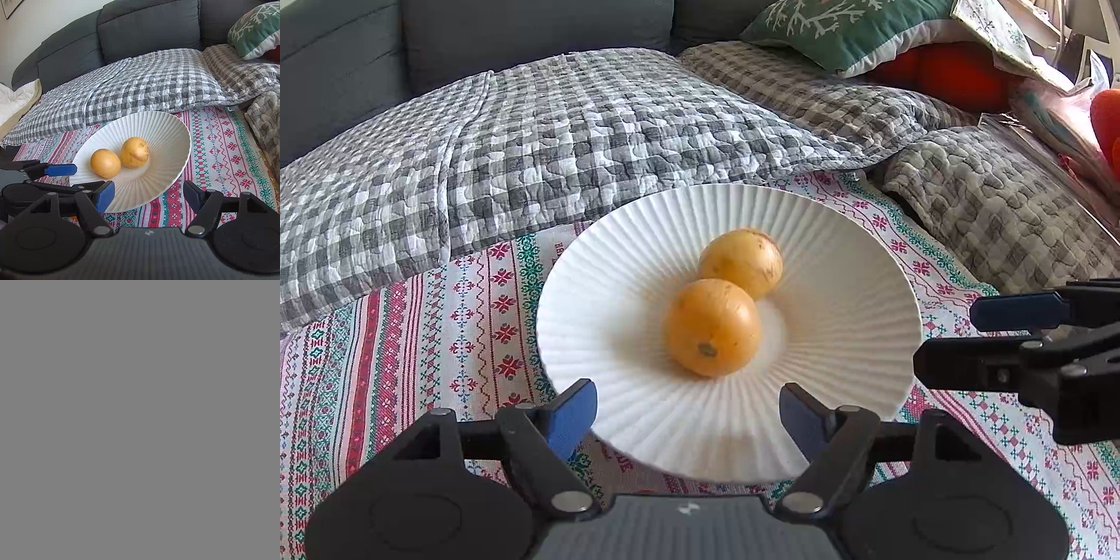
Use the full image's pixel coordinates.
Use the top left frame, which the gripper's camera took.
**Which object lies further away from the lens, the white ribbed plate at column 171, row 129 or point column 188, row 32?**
point column 188, row 32

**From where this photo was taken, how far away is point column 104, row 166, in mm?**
239mm

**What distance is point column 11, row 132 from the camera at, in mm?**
703mm

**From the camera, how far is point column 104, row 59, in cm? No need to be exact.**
86cm

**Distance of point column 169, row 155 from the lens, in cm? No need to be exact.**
24cm

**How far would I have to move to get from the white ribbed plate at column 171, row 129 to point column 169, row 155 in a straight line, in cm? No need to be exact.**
5cm

